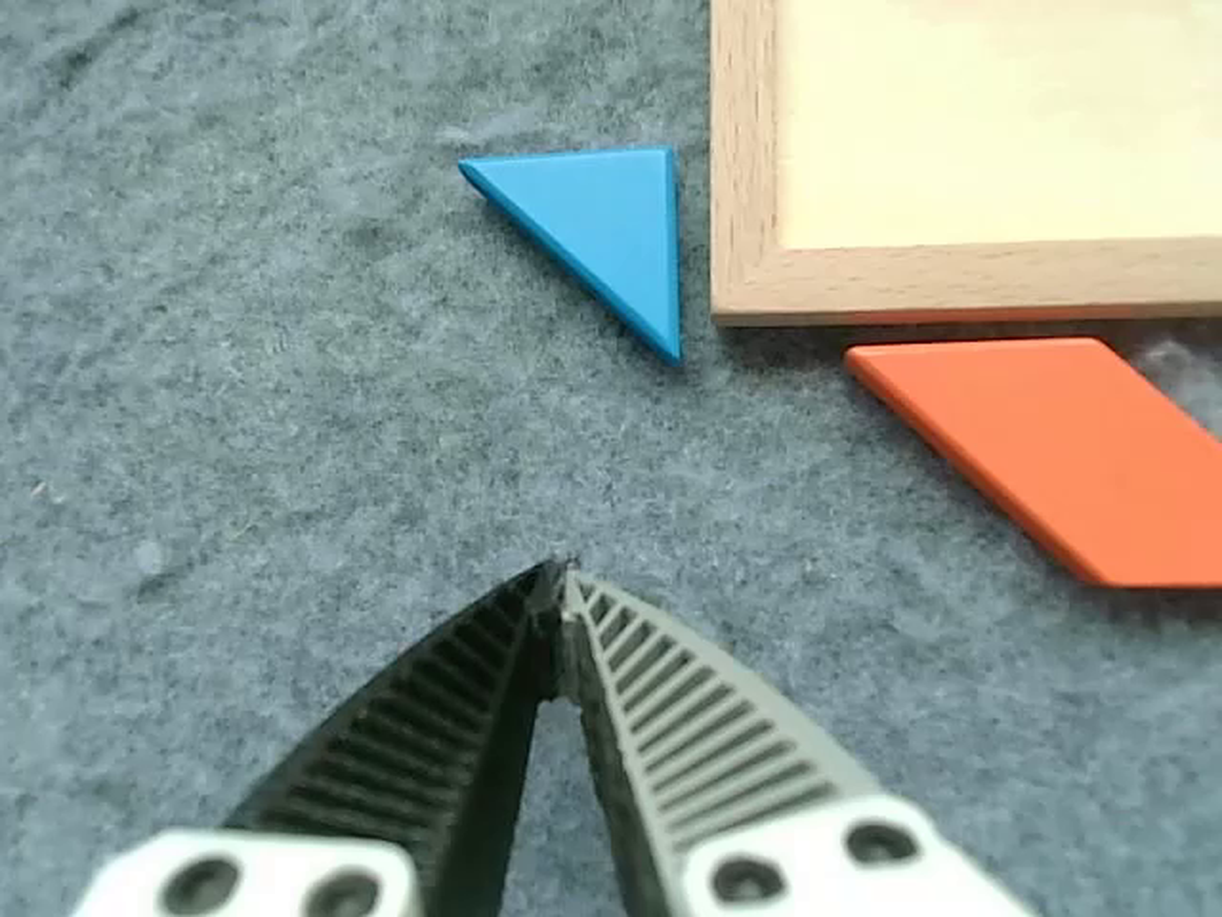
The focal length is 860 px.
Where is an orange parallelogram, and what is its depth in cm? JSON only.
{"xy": [1054, 425], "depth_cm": 12.1}
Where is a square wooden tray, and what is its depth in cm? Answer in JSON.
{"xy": [930, 161], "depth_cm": 13.3}
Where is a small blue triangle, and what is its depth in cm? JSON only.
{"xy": [600, 209], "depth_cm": 13.3}
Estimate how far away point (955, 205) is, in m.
0.132
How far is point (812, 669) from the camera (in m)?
0.131
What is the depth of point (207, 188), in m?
0.152
